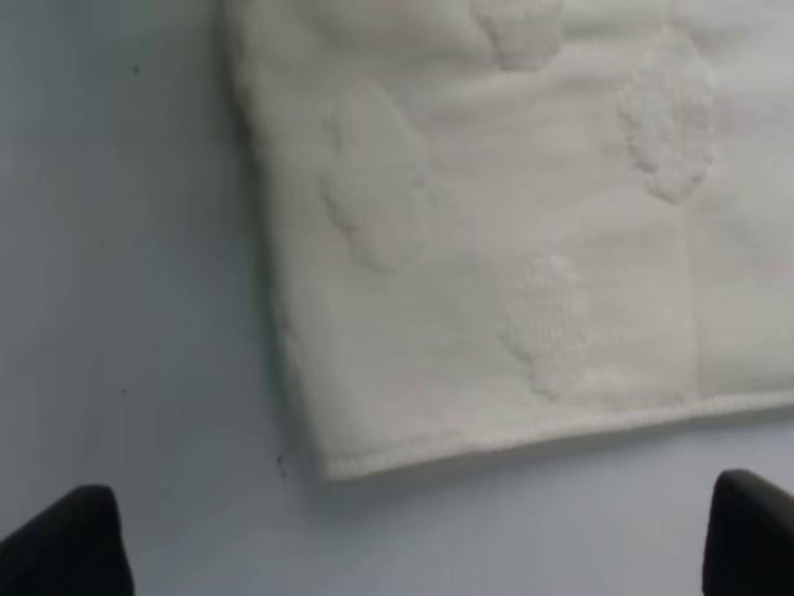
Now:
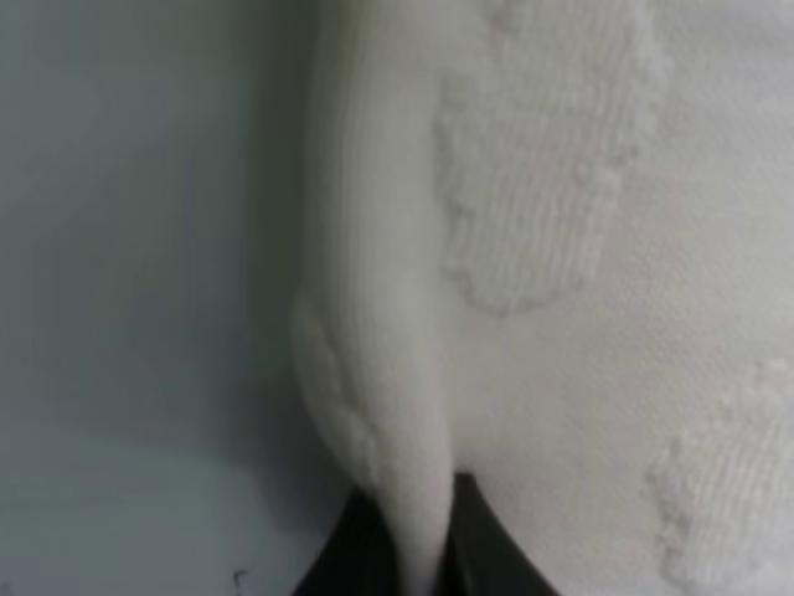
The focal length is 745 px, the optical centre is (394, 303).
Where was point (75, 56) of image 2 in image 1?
[153, 232]
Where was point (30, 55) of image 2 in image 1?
[135, 237]
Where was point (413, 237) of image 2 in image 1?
[308, 268]
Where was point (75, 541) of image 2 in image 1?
[194, 459]
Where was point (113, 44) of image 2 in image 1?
[167, 223]
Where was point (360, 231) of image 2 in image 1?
[282, 270]
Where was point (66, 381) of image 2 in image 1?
[175, 377]
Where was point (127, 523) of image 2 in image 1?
[216, 443]
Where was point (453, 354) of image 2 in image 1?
[342, 317]
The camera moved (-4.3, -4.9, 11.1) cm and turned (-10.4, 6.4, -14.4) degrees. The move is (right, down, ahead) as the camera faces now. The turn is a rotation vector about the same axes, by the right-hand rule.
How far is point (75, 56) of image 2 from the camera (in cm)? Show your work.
In image 1: (153, 232)
Lens distortion: small
Without the rotation = (153, 232) rotated by (10.4, -6.4, 14.4) degrees = (91, 12)
Disparity in y = 12 − 56 = -44 px
Pixels from centre = 12 − 303 = -291 px
Depth = (focal length × move down − pixels from centre × move ahead) ÷ disparity = (745 × (-4.9) − (-291) × 11.1) ÷ (-44) = (-3650.5 − (-3230.1)) ÷ (-44) = -420.4 ÷ (-44) = 9.6 cm
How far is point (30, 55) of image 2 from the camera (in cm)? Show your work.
In image 1: (135, 237)
Lens distortion: small
Without the rotation = (135, 237) rotated by (10.4, -6.4, 14.4) degrees = (70, 11)
Disparity in y = 11 − 55 = -44 px
Pixels from centre = 11 − 303 = -292 px
Depth = (focal length × move down − pixels from centre × move ahead) ÷ disparity = (745 × (-4.9) − (-292) × 11.1) ÷ (-44) = (-3650.5 − (-3241.2)) ÷ (-44) = -409.3 ÷ (-44) = 9.3 cm
